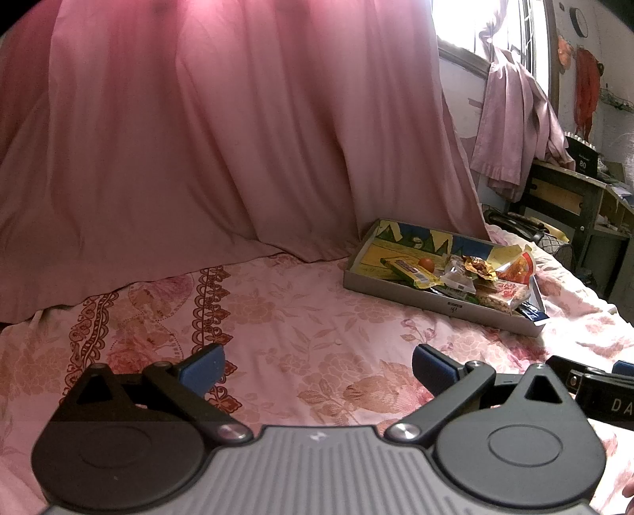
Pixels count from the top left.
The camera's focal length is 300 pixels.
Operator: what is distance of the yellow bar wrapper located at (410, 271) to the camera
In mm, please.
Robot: Maybe 459 mm.
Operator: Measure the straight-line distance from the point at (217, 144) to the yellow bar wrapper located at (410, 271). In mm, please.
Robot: 400 mm
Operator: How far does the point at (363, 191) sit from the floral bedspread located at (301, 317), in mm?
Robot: About 333 mm apart.
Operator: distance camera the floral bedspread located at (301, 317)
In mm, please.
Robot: It's 399 mm away.
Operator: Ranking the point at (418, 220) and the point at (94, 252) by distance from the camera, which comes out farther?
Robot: The more distant is the point at (418, 220).
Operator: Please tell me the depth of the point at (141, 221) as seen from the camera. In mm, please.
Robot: Maybe 475 mm.
